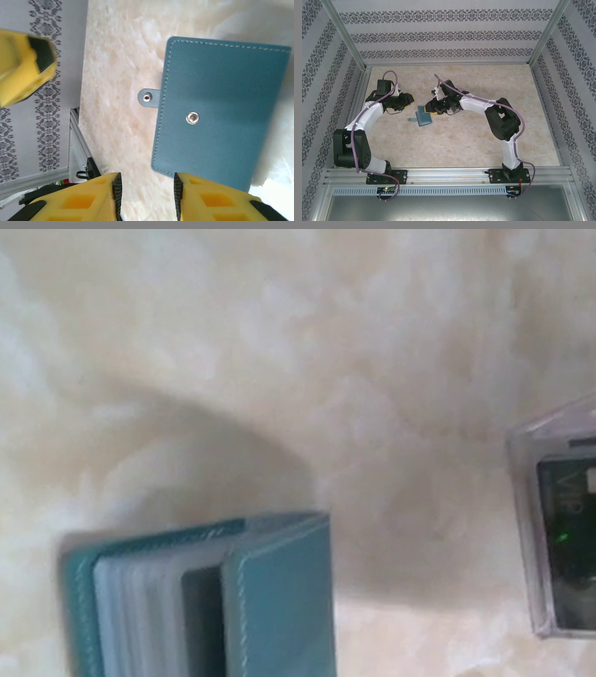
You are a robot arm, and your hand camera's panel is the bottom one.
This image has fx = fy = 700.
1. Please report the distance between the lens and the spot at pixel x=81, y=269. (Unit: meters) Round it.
0.20 meters
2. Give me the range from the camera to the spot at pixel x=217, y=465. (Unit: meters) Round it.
0.22 meters
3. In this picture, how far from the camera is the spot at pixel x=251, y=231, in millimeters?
227 millimeters
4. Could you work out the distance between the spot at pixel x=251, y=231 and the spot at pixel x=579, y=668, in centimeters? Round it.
27 centimeters
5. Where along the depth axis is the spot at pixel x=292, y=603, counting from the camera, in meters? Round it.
0.19 meters
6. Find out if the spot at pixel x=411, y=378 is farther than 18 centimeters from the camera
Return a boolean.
True
